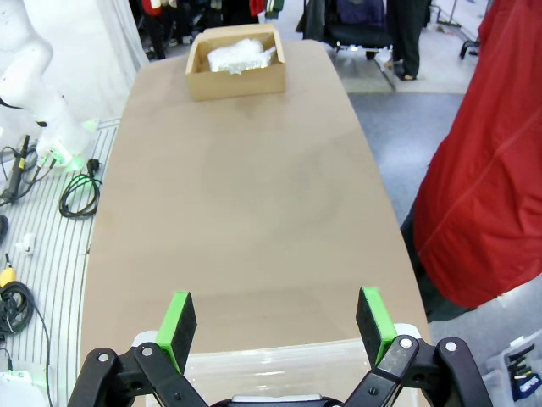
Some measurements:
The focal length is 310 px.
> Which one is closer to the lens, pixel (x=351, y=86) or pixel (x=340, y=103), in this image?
Pixel (x=340, y=103)
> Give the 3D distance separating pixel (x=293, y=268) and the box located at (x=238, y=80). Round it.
19 in
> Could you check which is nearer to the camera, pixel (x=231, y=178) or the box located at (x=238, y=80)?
Pixel (x=231, y=178)
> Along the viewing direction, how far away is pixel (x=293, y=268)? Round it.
20 in
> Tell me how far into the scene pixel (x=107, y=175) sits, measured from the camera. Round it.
25 in
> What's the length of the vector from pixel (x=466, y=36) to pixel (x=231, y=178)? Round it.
152 in
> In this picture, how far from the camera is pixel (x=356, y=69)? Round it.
91 in
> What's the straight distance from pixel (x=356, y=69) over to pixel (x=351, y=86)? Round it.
11 in
